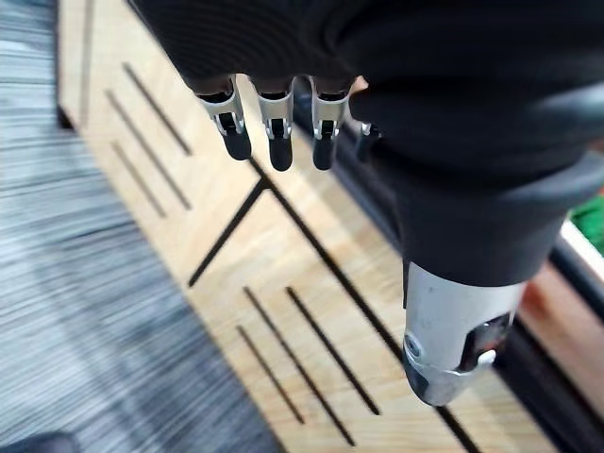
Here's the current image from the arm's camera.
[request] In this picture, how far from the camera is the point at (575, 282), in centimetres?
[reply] 18.6 centimetres or so.
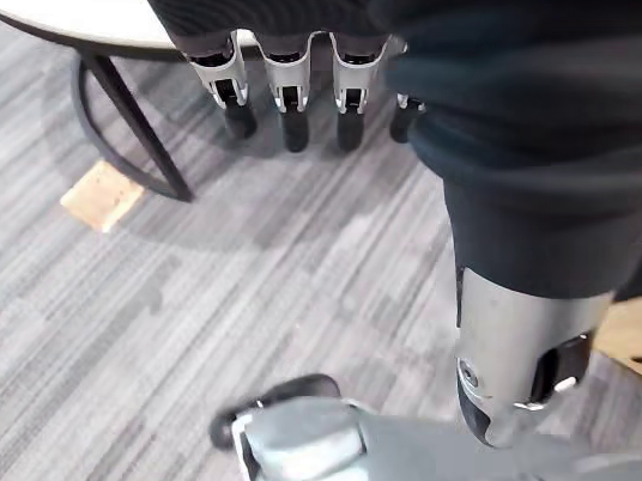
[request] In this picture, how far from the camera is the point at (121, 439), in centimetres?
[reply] 53.3 centimetres or so.
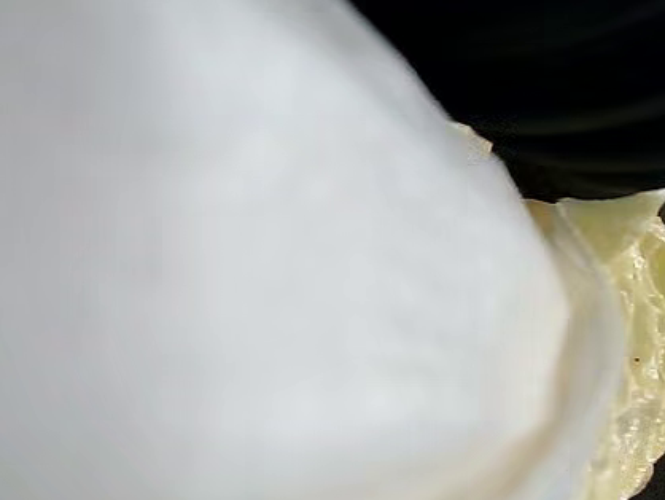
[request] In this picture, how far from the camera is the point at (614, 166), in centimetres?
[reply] 7.5 centimetres or so.
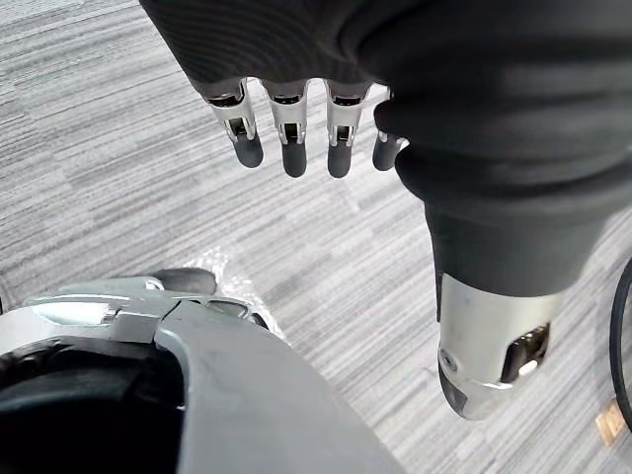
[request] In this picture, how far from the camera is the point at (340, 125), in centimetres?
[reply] 16.7 centimetres or so.
